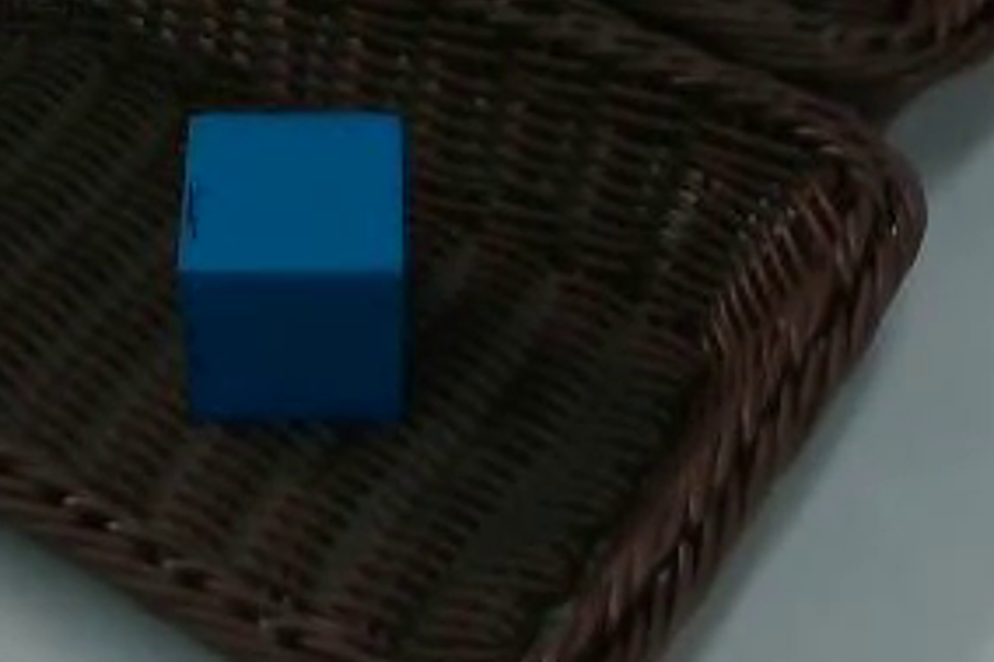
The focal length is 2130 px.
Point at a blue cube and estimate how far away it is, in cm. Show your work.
Position in the image: (292, 264)
Edges: (292, 110), (292, 422)
Apparent span = 422 - 110 = 312 px
True span ≈ 7.1 cm
Distance from the camera = focal length * true span / apparent span = 2130 * 7.1 / 312 = 48.5 cm
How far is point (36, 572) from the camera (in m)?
0.474
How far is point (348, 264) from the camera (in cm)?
45.3
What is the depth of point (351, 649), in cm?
38.8
